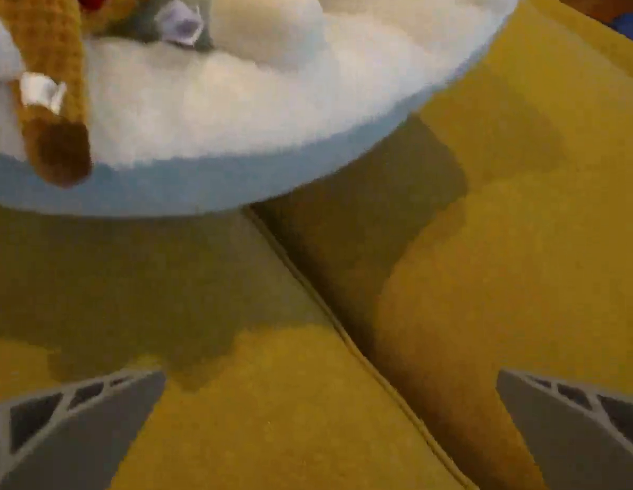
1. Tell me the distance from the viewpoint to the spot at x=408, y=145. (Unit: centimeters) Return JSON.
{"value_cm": 44.0}
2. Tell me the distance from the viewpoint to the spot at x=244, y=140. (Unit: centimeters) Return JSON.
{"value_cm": 26.7}
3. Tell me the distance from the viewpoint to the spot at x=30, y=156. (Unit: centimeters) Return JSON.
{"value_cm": 20.4}
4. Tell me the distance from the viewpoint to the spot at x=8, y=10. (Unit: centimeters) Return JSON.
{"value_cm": 18.7}
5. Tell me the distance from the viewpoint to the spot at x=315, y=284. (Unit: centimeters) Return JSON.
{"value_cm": 40.1}
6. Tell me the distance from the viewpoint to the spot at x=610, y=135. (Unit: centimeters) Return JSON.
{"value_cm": 49.4}
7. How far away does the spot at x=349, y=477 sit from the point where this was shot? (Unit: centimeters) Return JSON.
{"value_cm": 26.5}
